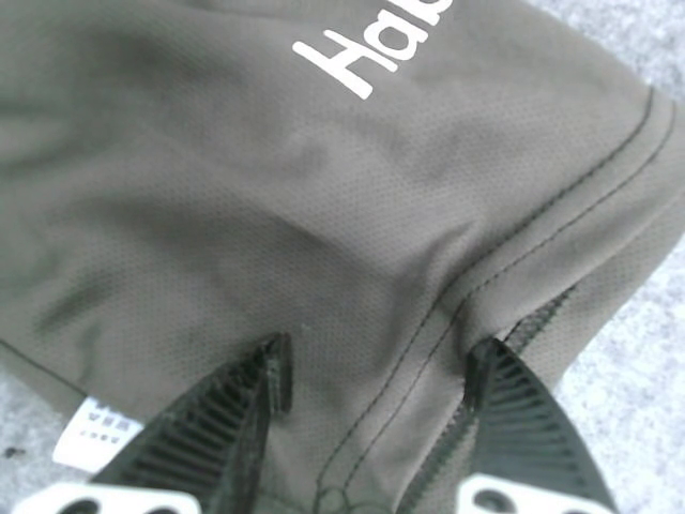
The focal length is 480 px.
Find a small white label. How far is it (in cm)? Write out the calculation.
Location: (96, 437)
Endpoints: (81, 470), (112, 411)
Size in pixels = sqrt((112 - 81)**2 + (470 - 411)**2) = 67 px
Physical size ~ 1.7 cm
Depth = focal length * physical size / size in pixels = 480 * 1.7 / 67 = 12.2 cm
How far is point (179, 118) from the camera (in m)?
0.125
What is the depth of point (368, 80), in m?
0.125
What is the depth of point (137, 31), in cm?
12.3
